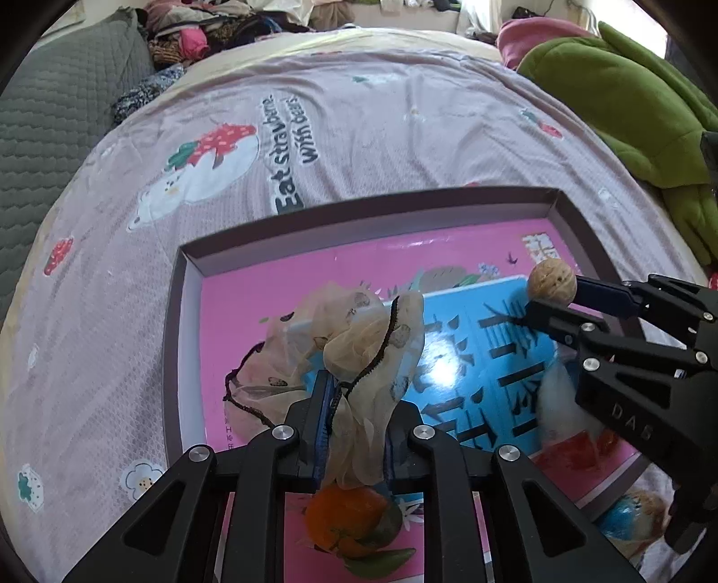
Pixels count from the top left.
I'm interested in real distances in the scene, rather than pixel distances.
What is the direct line distance between pixel [373, 429] and pixel [511, 397]?
9.7 centimeters.
How far does pixel [373, 429] lie from the point of view of this shot?
8.8 centimeters.
Say the depth of pixel [185, 264].
15.9 centimeters.
quick q: pixel [511, 397] farther from cam than pixel [186, 220]?
No.
What's the distance between pixel [464, 207] and pixel [186, 220]?
22.7 centimeters.
What's the depth to pixel [265, 300]?
16.8 centimeters.
Tell me the distance from the viewpoint to pixel [464, 207].
18.0 centimeters.
